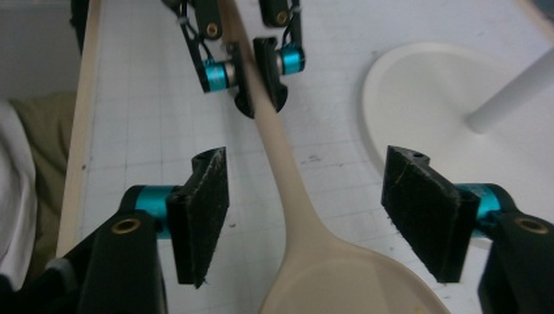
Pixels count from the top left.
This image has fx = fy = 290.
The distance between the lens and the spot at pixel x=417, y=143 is 22.9 centimetres.
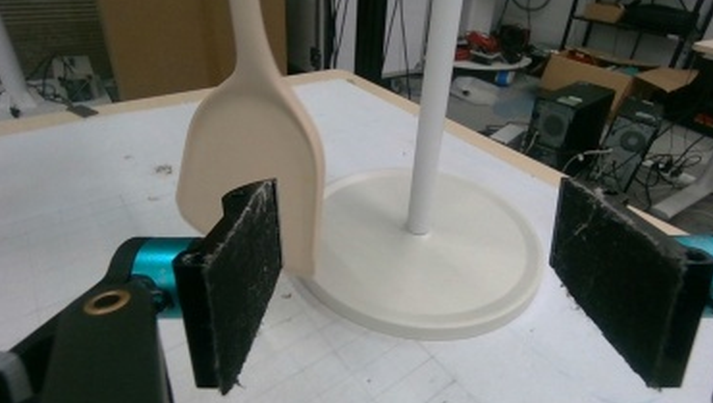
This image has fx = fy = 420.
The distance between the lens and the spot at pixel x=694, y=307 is 6.4 centimetres.
